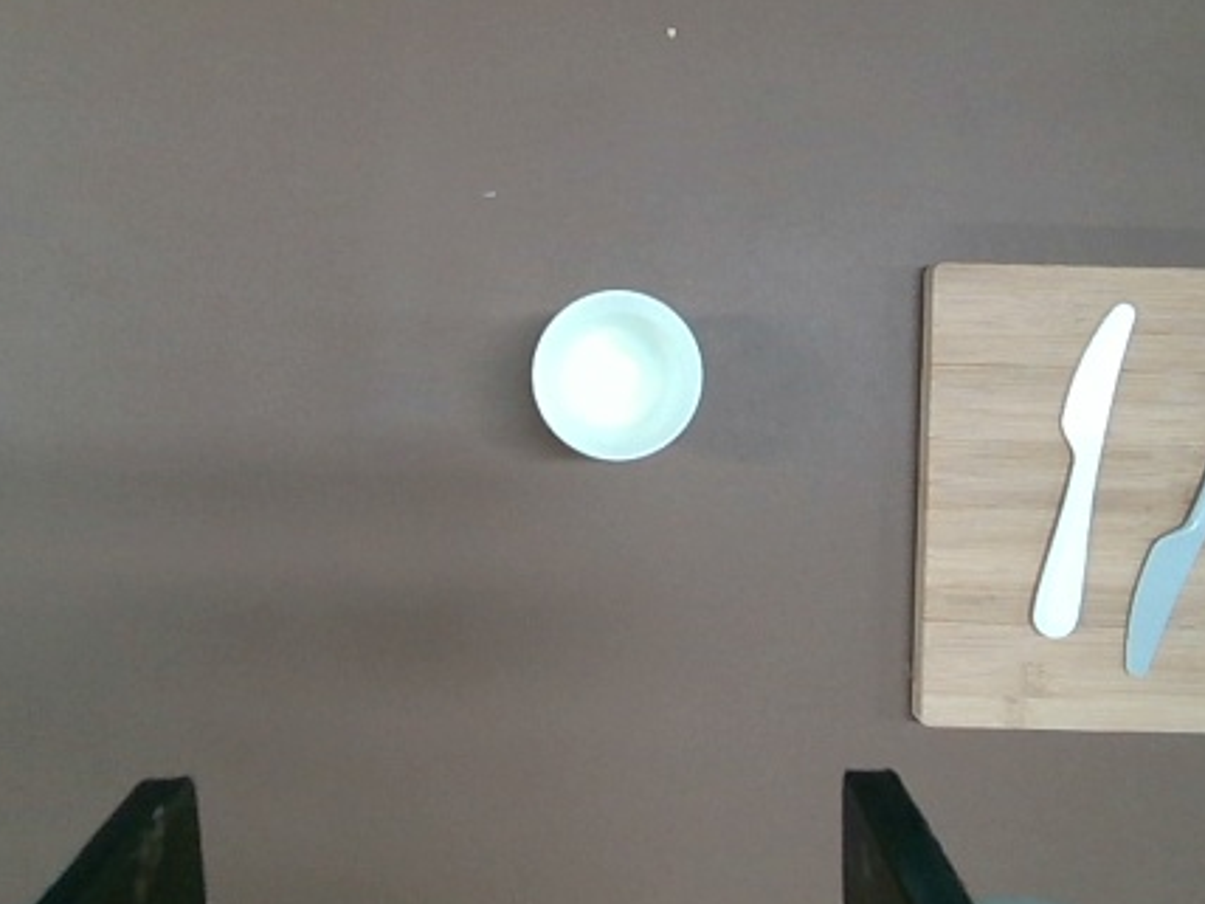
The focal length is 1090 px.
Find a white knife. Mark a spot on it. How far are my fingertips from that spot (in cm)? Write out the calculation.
Where the fingertips would meet: at (520, 792), depth ~ 16.4 cm
White knife: at (1096, 378), depth ~ 55.0 cm
Ahead = object depth - fingertip depth = 55.0 - 16.4 = 38.6 cm
Right of the fingertips ~ 26.7 cm
Down from the fingertips ~ -6.8 cm
Straight-line distance = sqrt(ahead**2 + right**2 + down**2) = sqrt(38.6**2 + 26.7**2 + (-6.8)**2) = 47.4 cm
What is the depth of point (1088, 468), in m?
0.550
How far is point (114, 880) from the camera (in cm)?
12.2
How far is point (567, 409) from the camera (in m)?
0.552
